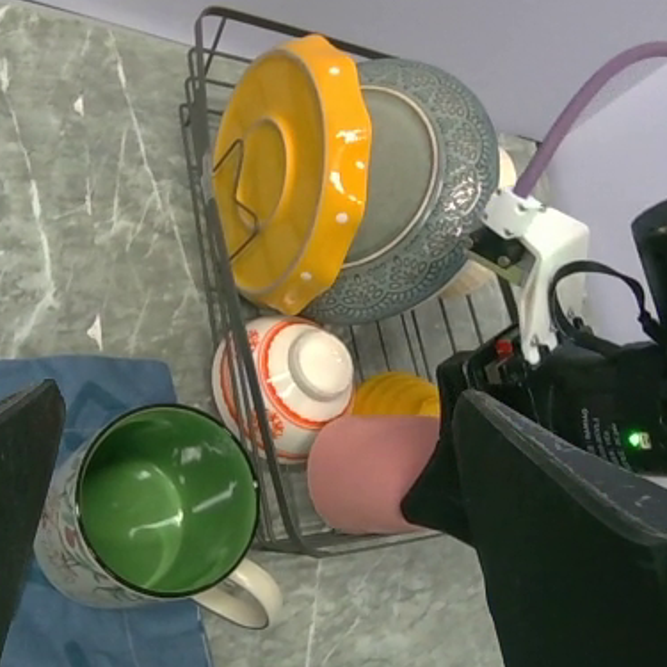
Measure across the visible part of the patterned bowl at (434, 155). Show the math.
Real size ≈ 18.5 cm
Edge pixels: (384, 318), (440, 69)
Apparent size = √((440 − 384)² + (318 − 69)²) = 255 px
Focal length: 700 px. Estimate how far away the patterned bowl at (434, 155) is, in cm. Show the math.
Distance = focal length × real size ÷ apparent size = 700 × 18.5 ÷ 255 = 50.8 cm
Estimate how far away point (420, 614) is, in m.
0.545
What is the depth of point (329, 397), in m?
0.478
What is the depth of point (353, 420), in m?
0.469
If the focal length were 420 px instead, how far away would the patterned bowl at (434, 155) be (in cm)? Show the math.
Distance = focal length × real size ÷ apparent size = 420 × 18.5 ÷ 255 = 30.5 cm
